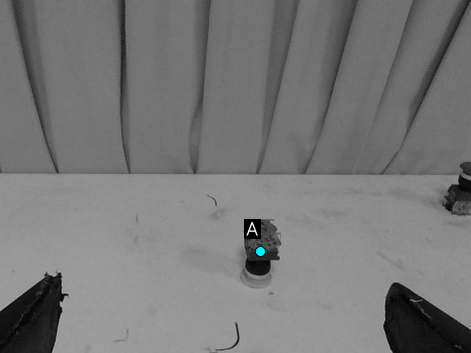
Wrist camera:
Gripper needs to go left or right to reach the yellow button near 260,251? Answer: I'm going with right.
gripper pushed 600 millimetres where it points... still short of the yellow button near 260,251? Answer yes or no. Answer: No.
